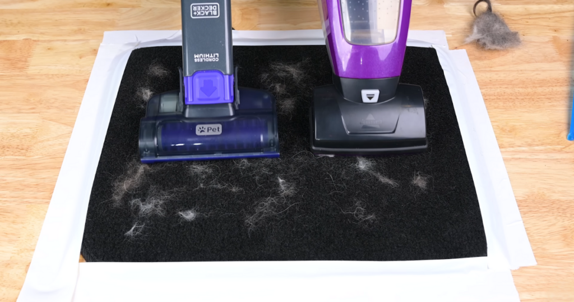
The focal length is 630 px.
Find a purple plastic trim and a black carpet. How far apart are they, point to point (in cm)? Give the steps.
Purple plastic trim: pixel (208, 88), depth ≈ 76.0 cm
Black carpet: pixel (302, 187), depth ≈ 76.0 cm
Gap in the image plane ≈ 16.5 cm
Depth gap = 76.0 − 76.0 = 0.0 cm
Distance = √(gap in the image plane² + depth gap²) = √(16.5² + 0.0²) = 16.5 cm
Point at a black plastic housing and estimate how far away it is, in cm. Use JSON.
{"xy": [367, 123], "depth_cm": 74.3}
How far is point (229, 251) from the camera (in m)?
0.71
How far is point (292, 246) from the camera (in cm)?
71.6
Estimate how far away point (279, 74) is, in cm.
87.4
